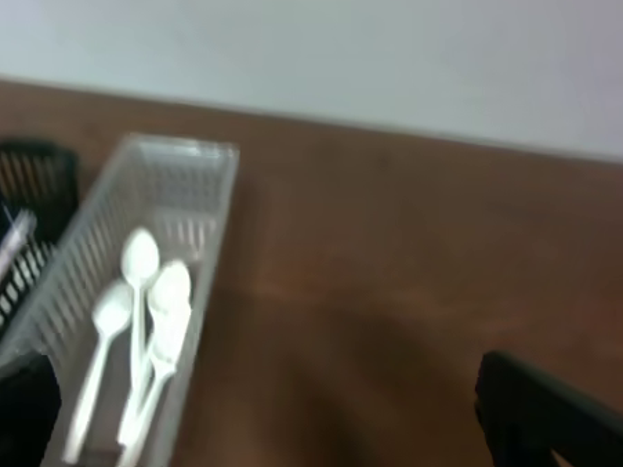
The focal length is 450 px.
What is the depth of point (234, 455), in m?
0.342
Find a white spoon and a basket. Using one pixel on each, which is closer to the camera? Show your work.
White spoon: at (113, 304), depth ≈ 42.7 cm
Basket: at (8, 174), depth ≈ 48.4 cm
Compare the depths: 42.7 < 48.4
Answer: white spoon
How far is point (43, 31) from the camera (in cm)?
68.0
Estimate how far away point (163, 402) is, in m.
0.369
